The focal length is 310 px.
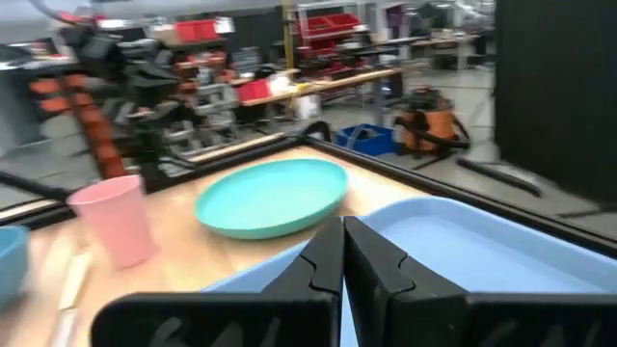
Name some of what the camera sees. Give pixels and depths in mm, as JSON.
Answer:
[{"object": "plate", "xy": [275, 196], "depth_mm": 546}, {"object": "tray", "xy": [463, 252], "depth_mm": 328}]

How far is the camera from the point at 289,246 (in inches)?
15.67

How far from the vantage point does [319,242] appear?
8.2cm

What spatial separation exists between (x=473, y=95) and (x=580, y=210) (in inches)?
99.15

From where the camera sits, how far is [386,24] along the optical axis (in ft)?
15.043

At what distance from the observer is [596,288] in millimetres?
258

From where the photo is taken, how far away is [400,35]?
4.499 metres

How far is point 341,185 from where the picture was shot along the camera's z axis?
1.590ft

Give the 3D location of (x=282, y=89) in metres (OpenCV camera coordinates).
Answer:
(-0.213, -0.684, 2.456)

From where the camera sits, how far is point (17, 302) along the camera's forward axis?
0.381 metres

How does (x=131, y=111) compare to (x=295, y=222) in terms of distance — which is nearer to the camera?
(x=295, y=222)

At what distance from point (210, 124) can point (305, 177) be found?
6.023 feet

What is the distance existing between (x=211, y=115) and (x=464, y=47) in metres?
4.239

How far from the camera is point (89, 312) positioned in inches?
13.46

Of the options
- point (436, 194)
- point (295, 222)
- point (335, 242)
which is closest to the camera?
point (335, 242)

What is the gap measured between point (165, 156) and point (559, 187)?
7.629ft

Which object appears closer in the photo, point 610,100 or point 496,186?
point 610,100

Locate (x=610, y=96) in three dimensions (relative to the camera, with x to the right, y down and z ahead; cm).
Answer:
(155.3, -40.7, 158.7)
